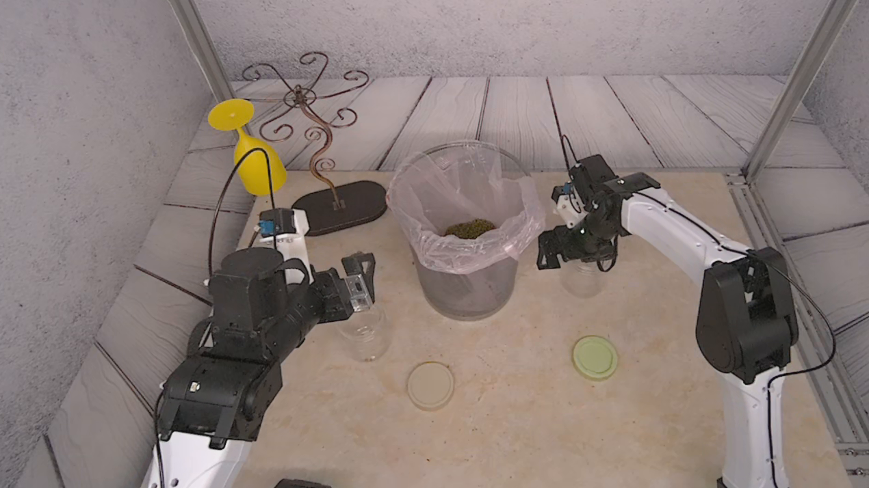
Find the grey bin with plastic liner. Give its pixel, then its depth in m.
(436, 186), 0.932 m
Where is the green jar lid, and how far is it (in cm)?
(593, 355), 92.6 cm
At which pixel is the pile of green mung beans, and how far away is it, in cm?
(477, 226), 102.8 cm
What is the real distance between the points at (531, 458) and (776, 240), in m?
0.75
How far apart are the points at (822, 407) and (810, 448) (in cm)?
9.0
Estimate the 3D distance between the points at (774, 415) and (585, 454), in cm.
32.2
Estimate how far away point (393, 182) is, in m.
0.86
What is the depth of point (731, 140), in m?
1.22
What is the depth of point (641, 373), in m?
0.91
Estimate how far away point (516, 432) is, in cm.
85.0
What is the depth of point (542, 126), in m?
1.18
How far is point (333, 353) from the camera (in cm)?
94.1
